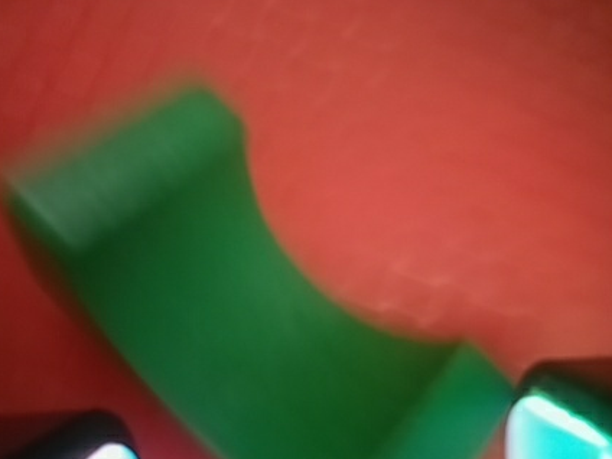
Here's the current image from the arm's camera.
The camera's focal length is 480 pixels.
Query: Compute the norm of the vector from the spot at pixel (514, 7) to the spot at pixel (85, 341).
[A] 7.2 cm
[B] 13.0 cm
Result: B
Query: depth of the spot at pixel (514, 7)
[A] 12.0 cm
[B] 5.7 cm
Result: A
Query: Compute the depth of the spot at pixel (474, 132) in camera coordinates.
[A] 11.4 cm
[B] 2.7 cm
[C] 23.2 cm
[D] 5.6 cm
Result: A
